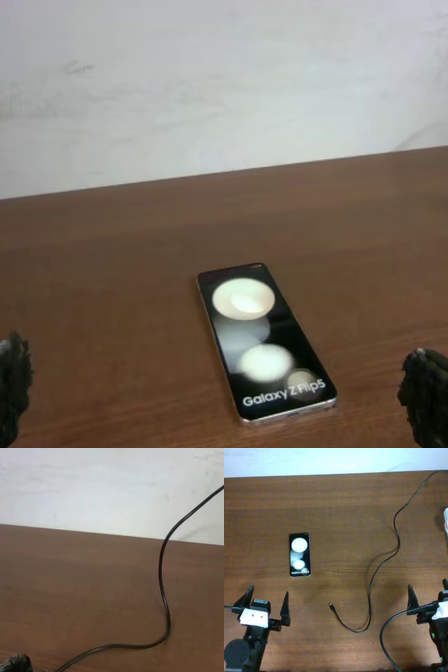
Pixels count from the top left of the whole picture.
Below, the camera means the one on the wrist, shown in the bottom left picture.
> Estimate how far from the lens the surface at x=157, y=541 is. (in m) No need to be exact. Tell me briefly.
About 0.62 meters.
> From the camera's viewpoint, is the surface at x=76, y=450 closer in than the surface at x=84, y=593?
nope
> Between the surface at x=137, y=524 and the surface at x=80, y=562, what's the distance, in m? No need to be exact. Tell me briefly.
approx 0.17 meters
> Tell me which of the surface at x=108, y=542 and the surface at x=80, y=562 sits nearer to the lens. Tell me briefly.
The surface at x=80, y=562 is the nearer one.
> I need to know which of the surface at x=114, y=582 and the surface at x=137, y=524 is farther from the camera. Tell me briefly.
The surface at x=137, y=524 is the more distant one.
